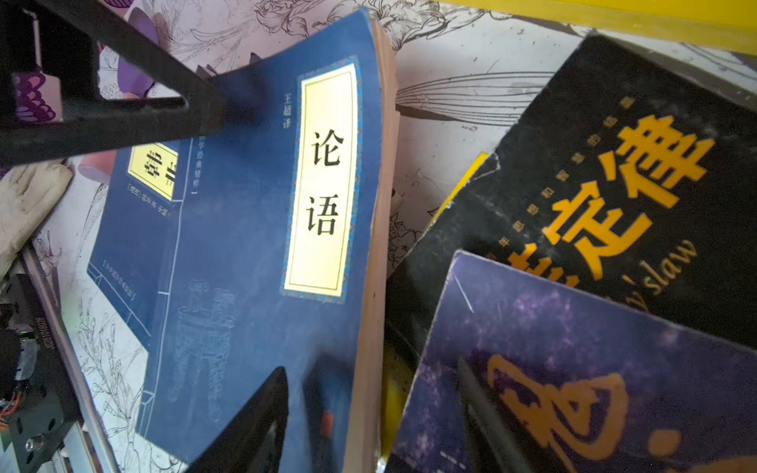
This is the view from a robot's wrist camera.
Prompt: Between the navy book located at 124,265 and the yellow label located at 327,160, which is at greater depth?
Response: The navy book, by depth.

